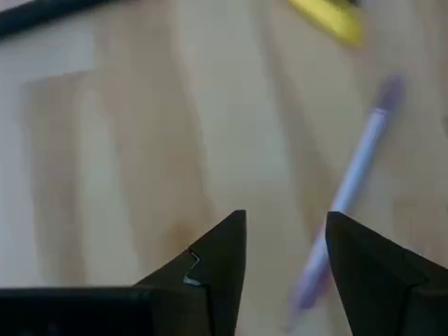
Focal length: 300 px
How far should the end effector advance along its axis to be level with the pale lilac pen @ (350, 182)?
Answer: 4.9 centimeters.
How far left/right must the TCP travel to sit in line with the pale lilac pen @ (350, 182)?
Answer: For the pale lilac pen @ (350, 182): 3.7 centimeters to the right.
